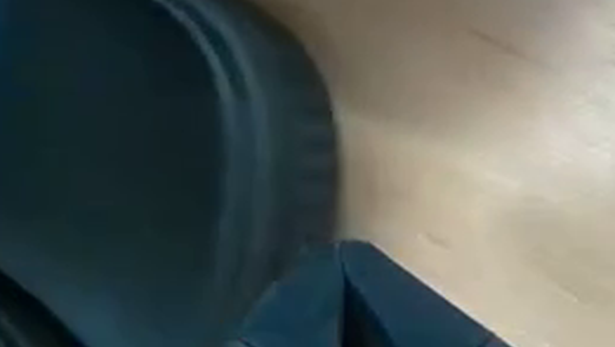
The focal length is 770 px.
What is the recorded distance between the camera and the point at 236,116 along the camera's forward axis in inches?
5.54

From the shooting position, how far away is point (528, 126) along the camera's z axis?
0.415ft

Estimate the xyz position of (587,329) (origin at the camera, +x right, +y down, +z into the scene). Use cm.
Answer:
(4.4, 2.4, 12.3)

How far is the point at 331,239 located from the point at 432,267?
0.021 m

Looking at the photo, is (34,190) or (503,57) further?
(34,190)

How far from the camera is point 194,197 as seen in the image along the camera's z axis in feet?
0.485

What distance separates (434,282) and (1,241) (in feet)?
0.358

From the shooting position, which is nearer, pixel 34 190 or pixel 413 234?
pixel 413 234

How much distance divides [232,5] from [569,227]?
0.077m

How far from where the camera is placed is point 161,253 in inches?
6.03

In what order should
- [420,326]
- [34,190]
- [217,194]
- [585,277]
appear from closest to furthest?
[420,326]
[585,277]
[217,194]
[34,190]

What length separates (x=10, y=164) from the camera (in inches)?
7.27

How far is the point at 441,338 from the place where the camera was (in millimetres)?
75

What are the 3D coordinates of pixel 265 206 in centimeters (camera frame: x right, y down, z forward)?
(-0.8, 0.6, 14.0)

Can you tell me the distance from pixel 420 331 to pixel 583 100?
6.0cm

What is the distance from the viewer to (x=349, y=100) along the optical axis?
0.148m

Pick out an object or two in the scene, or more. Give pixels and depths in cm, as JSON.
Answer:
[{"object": "black slide", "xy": [293, 152], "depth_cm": 14.2}]

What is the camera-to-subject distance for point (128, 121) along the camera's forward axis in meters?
0.159
